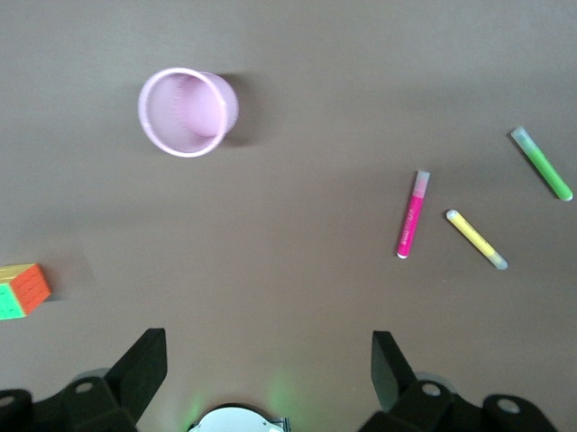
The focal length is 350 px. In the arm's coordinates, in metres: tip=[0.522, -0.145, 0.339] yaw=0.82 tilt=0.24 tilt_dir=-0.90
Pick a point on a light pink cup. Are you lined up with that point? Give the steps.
Light pink cup: pixel (187, 105)
Where the gripper would land: (291, 185)
Error right in the image ≈ -0.132 m
Error up in the image ≈ 0.109 m
Image right, in the arm's axes = (cos(yaw), sin(yaw)) = (cos(0.82), sin(0.82)) = (0.682, 0.731)
Image up, in the arm's axes = (-sin(yaw), cos(yaw)) = (-0.731, 0.682)
Move = error right · image right + error up · image up = -0.132 · (0.682, 0.731) + 0.109 · (-0.731, 0.682) = (-0.170, -0.022) m
Target = tip + move = (0.522, -0.145) + (-0.170, -0.022) = (0.352, -0.167) m
Length of the move = √((-0.170)² + (-0.022)²) = 0.171 m
Lined up (within 0.02 m)? 0.171 ≥ 0.02, so no
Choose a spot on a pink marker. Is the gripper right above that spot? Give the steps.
Pink marker: pixel (416, 204)
Where the gripper would land: (291, 185)
Error right in the image ≈ 0.172 m
Error up in the image ≈ -0.029 m
Image right, in the arm's axes = (cos(yaw), sin(yaw)) = (cos(0.82), sin(0.82)) = (0.682, 0.731)
Image up, in the arm's axes = (-sin(yaw), cos(yaw)) = (-0.731, 0.682)
Move = error right · image right + error up · image up = 0.172 · (0.682, 0.731) + (-0.029) · (-0.731, 0.682) = (0.139, 0.106) m
Target = tip + move = (0.522, -0.145) + (0.139, 0.106) = (0.661, -0.039) m
Length of the move = √(0.139² + 0.106²) = 0.175 m
Lined up (within 0.02 m)? 0.175 ≥ 0.02, so no
